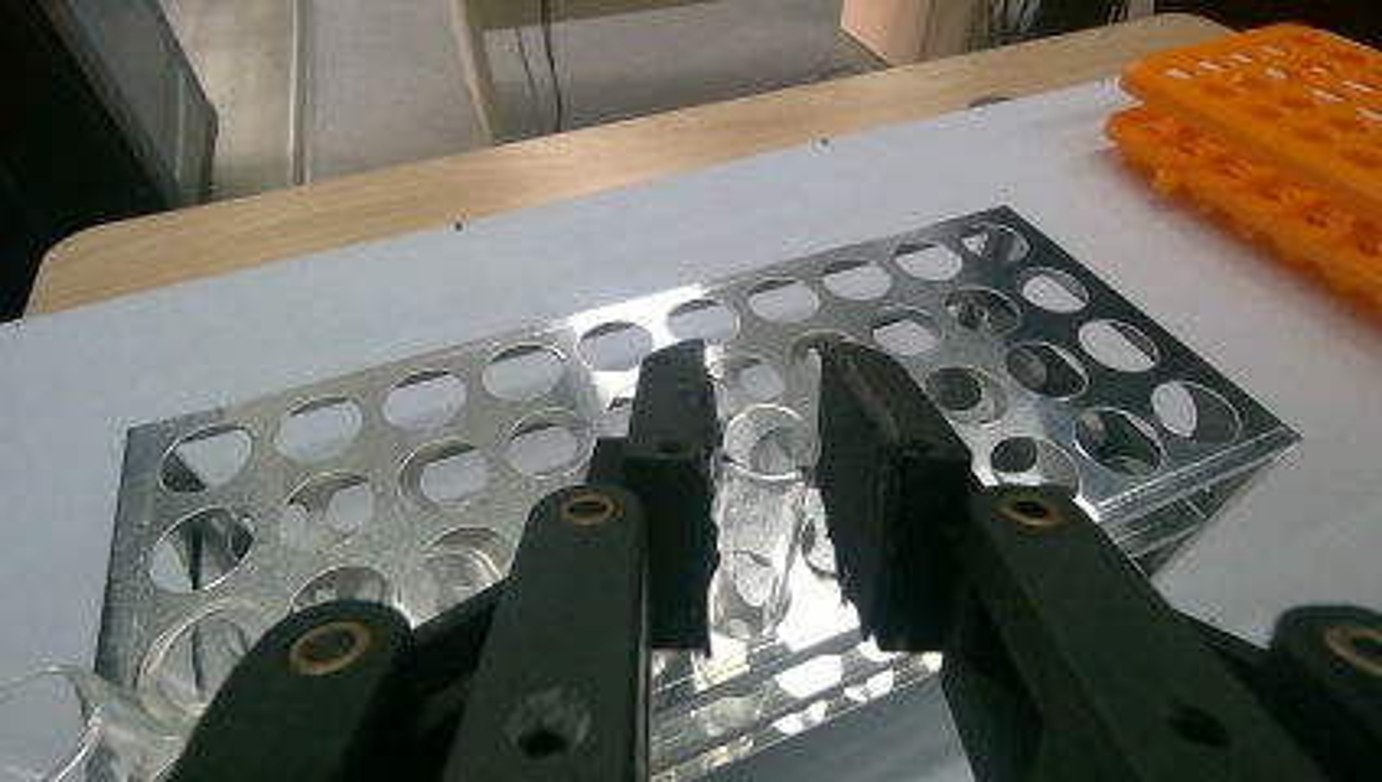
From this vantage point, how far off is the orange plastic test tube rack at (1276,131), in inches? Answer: 11.7 inches
